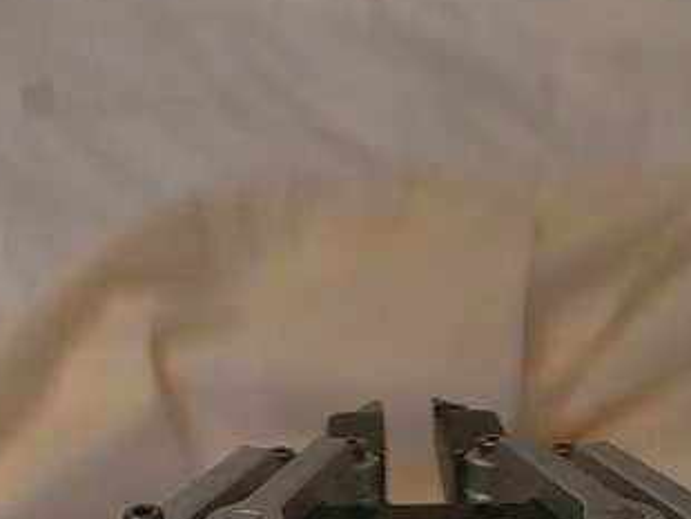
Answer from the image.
[request] What's the distance to the cream cloth located at 357,281 from the camera position (cm)? Digits only.
[reply] 33.8
[request] What's the distance to point 52,219 from the camera position (cm)? Digits only.
[reply] 34.4
[request] What's the distance to point 226,257 from the camera position (cm)? Digits only.
[reply] 32.8
[request] What's the distance to point 110,170 from the camera position (cm)? Digits only.
[reply] 37.9
[request] What's the distance to point 660,52 from the camera position (cm)? Digits only.
[reply] 61.6
[request] What's the distance to point 504,192 from the camera position (cm)? Digits only.
[reply] 40.8
[request] How far off is point 168,165 from whoever took this picture (cm)? Digits only.
[reply] 39.0
